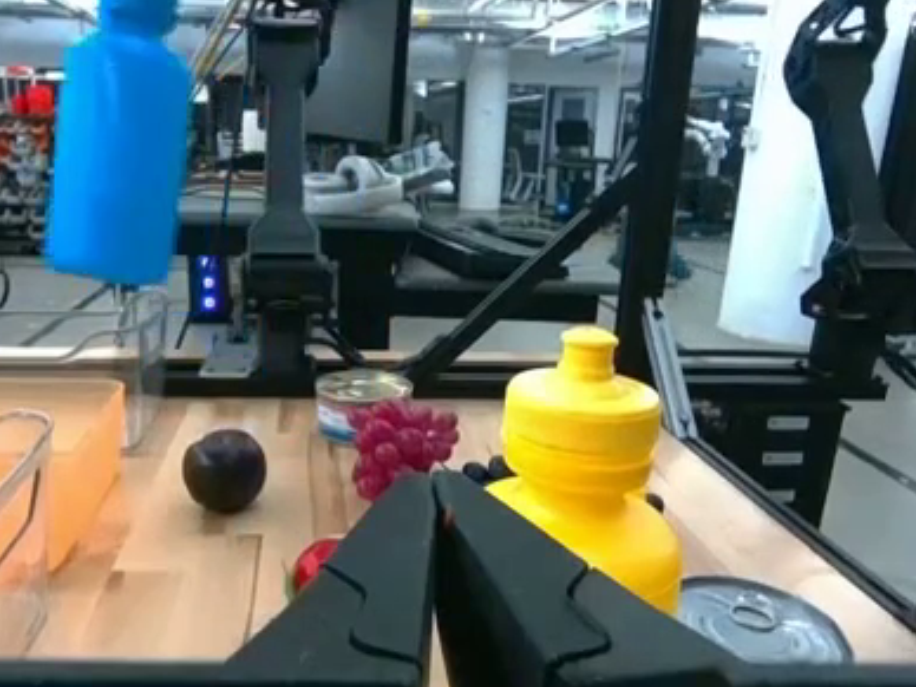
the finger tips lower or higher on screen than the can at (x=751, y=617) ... higher
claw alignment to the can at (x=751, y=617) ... 183 mm to the right, then 192 mm down
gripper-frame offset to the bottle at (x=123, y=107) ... 142 mm to the left, then 46 mm up, then 342 mm forward
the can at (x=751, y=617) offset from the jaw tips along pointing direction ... 217 mm
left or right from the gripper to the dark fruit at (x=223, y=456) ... left
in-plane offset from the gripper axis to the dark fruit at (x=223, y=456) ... 107 mm to the left, then 182 mm down
